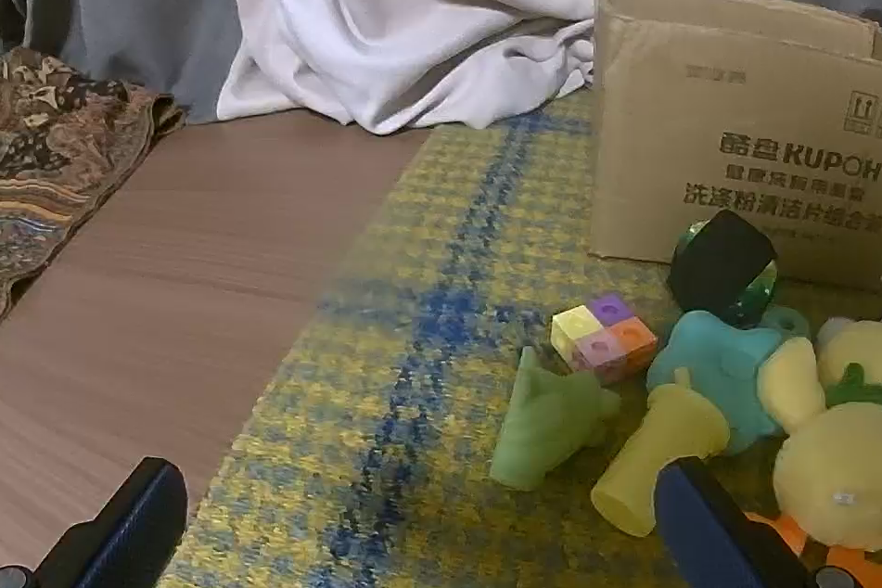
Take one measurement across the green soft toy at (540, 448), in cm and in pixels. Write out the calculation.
Actual span ≈ 5.3 cm
Endpoints: (522, 491), (574, 372)
Apparent span = √((574 - 522)² + (491 - 372)²) = 130 px
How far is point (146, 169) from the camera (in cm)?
55.4
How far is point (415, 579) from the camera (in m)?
0.21
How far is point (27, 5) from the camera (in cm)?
58.2
